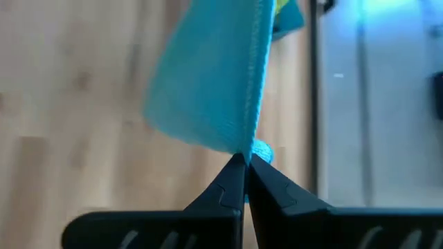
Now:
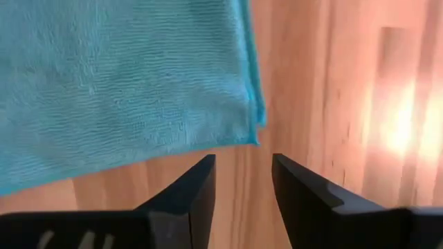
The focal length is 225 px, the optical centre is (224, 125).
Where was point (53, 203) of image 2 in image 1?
[102, 187]
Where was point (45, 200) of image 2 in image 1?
[100, 185]
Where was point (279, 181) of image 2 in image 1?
on the gripper
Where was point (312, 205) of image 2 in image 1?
on the gripper
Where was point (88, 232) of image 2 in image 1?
on the gripper
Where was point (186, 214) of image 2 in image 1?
on the gripper
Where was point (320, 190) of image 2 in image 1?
on the gripper
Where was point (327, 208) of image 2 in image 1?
on the gripper
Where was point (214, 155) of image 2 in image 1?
on the gripper
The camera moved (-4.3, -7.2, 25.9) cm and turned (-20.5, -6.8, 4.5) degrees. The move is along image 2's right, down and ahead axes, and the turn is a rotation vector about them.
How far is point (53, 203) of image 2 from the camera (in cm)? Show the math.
Match in image 1: (102, 187)
Lens distortion: small
Without the rotation = (102, 187) rotated by (20.5, 6.8, -4.5) degrees = (140, 111)
Disparity in y = 111 - 203 = -92 px
Pixels from centre = 111 - 125 = -14 px
Depth = (focal length * move down - pixels from centre * move ahead) / disparity = (225 * (-7.2) - (-14) * 25.9) / (-92) = (-1620 - (-362.6)) / (-92) = -1257.4 / (-92) = 13.7 cm
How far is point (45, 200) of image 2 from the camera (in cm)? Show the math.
Match in image 1: (100, 185)
Lens distortion: small
Without the rotation = (100, 185) rotated by (20.5, 6.8, -4.5) degrees = (138, 110)
Disparity in x = 138 - 45 = 93 px
Pixels from centre = 138 - 224 = -86 px
Depth = (focal length * move right - pixels from centre * move ahead) / disparity = (225 * (-4.3) - (-86) * 25.9) / 93 = (-967.5 - (-2227.4)) / 93 = 1259.9 / 93 = 13.5 cm
